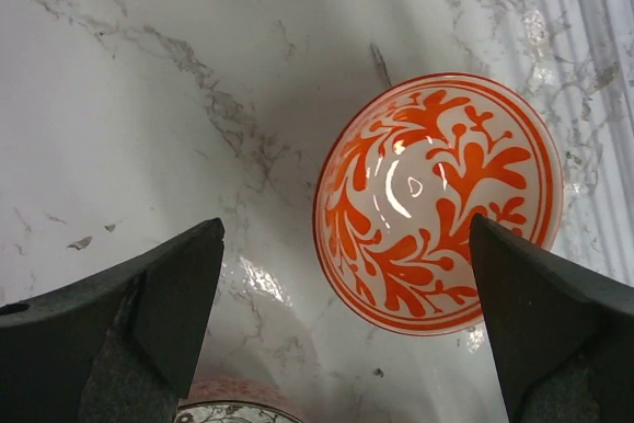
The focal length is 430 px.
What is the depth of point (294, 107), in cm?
21.7
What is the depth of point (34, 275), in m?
0.203
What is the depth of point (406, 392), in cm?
26.5
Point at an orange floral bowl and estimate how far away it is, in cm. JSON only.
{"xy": [449, 147], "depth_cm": 22.0}
